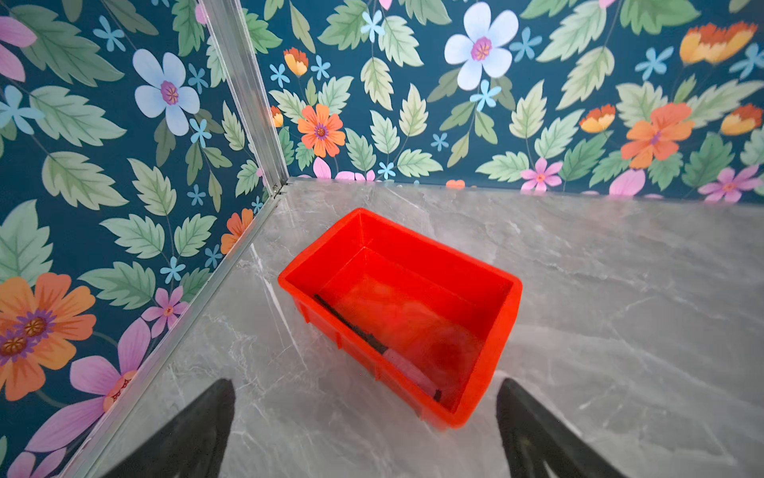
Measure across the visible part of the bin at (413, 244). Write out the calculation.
Actual size: about 20.0 cm
Edges: (287, 265), (498, 360)
Size in the image = sqrt((498 - 287)^2 + (360 - 265)^2) = 231 px
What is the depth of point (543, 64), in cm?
35.7
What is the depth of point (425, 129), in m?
0.438
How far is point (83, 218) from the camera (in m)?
0.259
